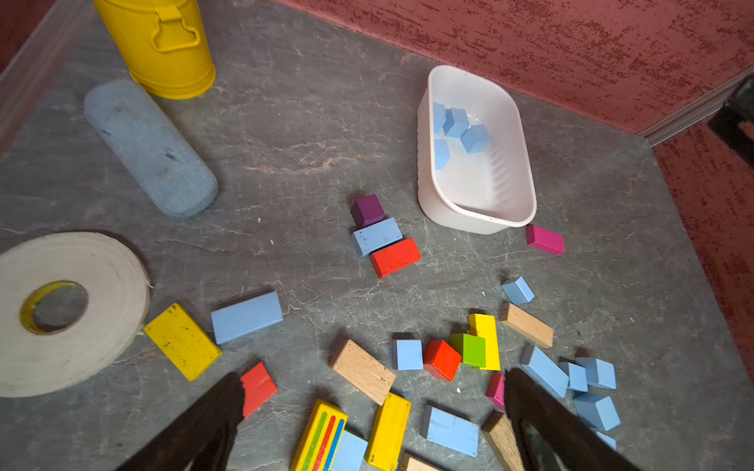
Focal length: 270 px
Question: With a dark bar growing down from the image's top, would the blue-grey block near (538, 365) stay uncovered longer than the striped block near (318, 447)?
A: no B: yes
Answer: A: no

Question: Using top-left origin pixel coordinates, which of the blue-grey block near (538, 365) or the striped block near (318, 447) has the minimum vertical coordinate?
A: the blue-grey block B: the striped block
Answer: A: the blue-grey block

Question: Suppose the blue block near (244, 318) gets bumped rightward in the photo. Does that move it toward the centre?
A: no B: yes
Answer: B: yes

Question: Nudging the blue-grey block near (538, 365) so it sits nearer the image's vertical centre line means moving it which way, left or right?
A: right B: left
Answer: B: left

Question: The blue-grey block near (538, 365) should sit in the middle of the final image. Trimming is not allowed, only adding canvas: which side, left or right?
A: right B: left
Answer: A: right

